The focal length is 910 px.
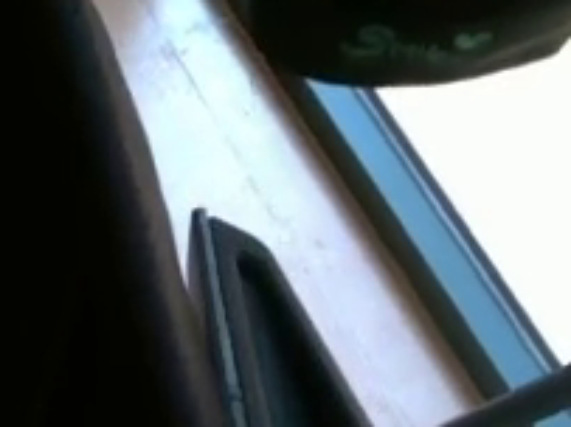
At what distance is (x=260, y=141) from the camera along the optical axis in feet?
4.78

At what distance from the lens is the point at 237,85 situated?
1491mm

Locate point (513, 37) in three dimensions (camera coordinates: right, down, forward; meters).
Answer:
(0.144, -0.112, 0.636)

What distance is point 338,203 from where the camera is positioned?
145.9cm

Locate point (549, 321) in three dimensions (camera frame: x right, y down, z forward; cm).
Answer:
(39.0, 16.6, 144.8)

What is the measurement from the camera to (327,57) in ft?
2.16

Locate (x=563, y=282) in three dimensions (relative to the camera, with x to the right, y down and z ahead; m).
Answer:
(0.403, 0.106, 1.432)

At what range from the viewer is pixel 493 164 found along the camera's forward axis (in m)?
1.49

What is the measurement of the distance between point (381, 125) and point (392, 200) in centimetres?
13.4

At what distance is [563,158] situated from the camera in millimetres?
1426

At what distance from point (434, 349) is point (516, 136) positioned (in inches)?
13.62

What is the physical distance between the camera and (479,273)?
144.6 cm

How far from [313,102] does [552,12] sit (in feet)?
2.90

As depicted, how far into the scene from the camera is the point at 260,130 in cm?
146.7

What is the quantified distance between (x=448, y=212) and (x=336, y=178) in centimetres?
17.9

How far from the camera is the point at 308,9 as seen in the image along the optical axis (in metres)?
0.64
